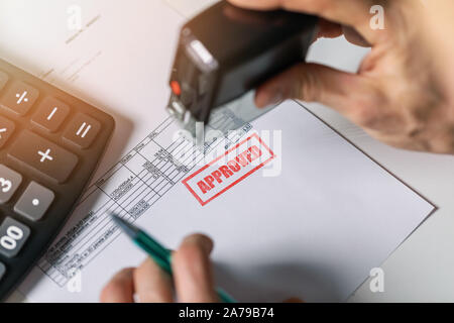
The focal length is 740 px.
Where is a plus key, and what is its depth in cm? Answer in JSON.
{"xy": [43, 156], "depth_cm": 37.9}
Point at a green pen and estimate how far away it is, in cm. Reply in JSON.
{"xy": [156, 250], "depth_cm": 34.9}
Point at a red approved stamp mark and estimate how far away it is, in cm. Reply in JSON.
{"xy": [228, 169], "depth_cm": 40.6}
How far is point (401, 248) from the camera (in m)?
0.396
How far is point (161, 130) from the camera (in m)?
0.412
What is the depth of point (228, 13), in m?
0.336
